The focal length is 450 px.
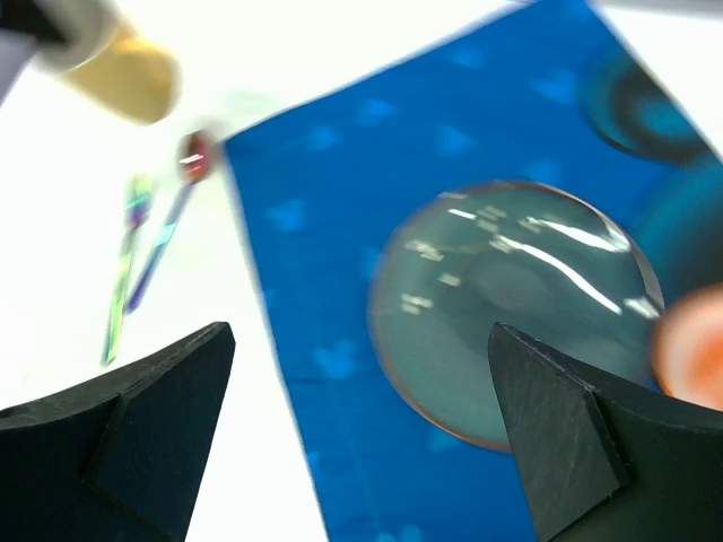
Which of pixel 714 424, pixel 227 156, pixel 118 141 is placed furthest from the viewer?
pixel 118 141

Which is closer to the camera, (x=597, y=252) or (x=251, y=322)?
(x=597, y=252)

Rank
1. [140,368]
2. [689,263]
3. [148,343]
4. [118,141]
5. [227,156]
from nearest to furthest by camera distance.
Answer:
[140,368]
[689,263]
[148,343]
[227,156]
[118,141]

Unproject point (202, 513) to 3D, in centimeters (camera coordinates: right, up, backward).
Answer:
(-13.5, -21.2, -38.4)

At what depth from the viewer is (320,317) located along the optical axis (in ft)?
1.33

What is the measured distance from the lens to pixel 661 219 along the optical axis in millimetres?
357

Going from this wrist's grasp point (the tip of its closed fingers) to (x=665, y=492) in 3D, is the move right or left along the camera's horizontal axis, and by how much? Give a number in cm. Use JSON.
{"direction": "right", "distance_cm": 4.3}

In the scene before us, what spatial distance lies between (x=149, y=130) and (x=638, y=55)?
0.53 meters

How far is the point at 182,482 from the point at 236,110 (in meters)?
0.47

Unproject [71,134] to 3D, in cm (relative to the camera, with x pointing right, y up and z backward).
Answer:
(-37.3, 17.6, -57.4)

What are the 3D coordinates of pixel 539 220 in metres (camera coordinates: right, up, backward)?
(0.151, 0.041, -0.369)

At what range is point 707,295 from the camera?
1.090 feet

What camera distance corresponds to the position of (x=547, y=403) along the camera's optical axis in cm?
10.0

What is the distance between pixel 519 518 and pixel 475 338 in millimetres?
134

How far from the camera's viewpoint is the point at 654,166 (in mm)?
371

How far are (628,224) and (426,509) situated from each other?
0.28 meters

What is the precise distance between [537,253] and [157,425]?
33.4cm

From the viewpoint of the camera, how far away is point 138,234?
0.49m

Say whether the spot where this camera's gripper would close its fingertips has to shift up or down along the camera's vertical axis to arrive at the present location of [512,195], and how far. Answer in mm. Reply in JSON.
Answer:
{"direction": "up", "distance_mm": 83}

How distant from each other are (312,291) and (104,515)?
33.9 centimetres

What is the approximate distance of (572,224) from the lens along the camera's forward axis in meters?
0.36

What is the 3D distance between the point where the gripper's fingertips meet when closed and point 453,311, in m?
0.24

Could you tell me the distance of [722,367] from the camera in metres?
0.32

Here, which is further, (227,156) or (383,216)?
(227,156)

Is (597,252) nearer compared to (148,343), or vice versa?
(597,252)

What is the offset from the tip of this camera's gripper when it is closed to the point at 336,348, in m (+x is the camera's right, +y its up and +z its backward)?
(-0.019, -0.049, -0.244)

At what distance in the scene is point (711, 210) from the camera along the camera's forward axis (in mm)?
350
